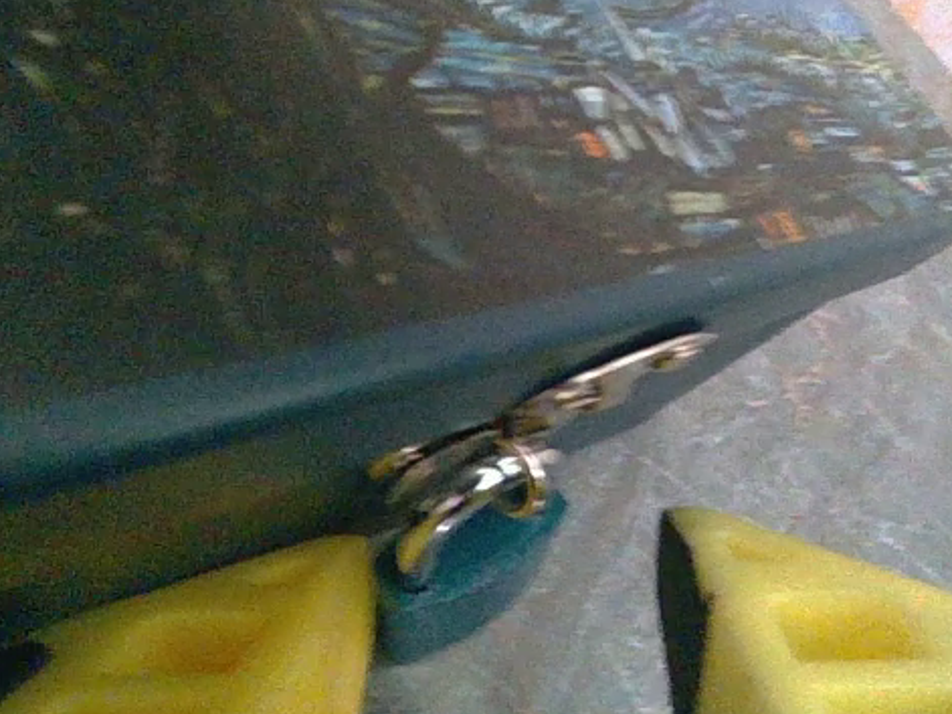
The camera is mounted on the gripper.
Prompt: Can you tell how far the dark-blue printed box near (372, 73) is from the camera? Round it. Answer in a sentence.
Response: From the look of it, the dark-blue printed box near (372, 73) is 7 centimeters from the camera.

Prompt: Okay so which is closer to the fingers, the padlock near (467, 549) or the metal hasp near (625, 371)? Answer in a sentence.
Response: Between the metal hasp near (625, 371) and the padlock near (467, 549), the end-of-arm tool is nearest to the padlock.

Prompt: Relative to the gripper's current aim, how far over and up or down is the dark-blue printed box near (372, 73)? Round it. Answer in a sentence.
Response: You point straight at the dark-blue printed box near (372, 73) after moving 1 centimeter left and 6 centimeters up.

